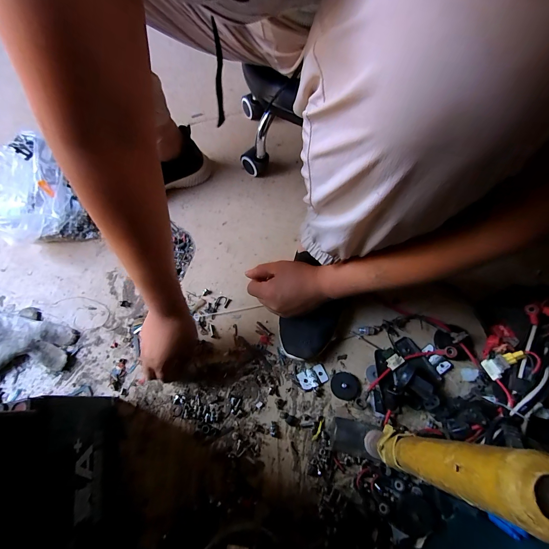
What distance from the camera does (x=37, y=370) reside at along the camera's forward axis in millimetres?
454

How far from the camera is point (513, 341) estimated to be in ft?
1.432

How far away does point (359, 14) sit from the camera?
0.375ft

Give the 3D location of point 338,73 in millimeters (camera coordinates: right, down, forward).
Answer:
(31, -97, 136)

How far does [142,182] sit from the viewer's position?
279mm

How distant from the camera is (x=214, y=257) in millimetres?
541

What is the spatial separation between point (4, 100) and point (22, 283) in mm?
577

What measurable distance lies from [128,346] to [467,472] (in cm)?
47.3

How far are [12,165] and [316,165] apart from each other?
2.104ft

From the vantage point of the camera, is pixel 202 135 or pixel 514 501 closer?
pixel 514 501

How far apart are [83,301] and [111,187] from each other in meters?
0.339

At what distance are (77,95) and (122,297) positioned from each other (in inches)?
14.78

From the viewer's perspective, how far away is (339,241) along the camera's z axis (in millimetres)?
260

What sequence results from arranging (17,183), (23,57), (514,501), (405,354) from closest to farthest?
1. (514,501)
2. (23,57)
3. (405,354)
4. (17,183)

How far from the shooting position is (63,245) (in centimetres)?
55.0

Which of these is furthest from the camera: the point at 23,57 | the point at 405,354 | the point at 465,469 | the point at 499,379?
the point at 405,354

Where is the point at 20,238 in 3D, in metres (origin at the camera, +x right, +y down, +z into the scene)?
(-0.440, -0.062, 0.487)

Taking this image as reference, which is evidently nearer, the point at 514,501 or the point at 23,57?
the point at 514,501

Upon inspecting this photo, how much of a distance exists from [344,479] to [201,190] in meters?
0.575

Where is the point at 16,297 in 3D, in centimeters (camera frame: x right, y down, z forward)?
(-46.2, 4.0, 50.5)

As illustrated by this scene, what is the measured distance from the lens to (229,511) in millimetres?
382

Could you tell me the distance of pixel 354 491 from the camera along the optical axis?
387 mm

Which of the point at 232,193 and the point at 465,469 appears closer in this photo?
the point at 465,469
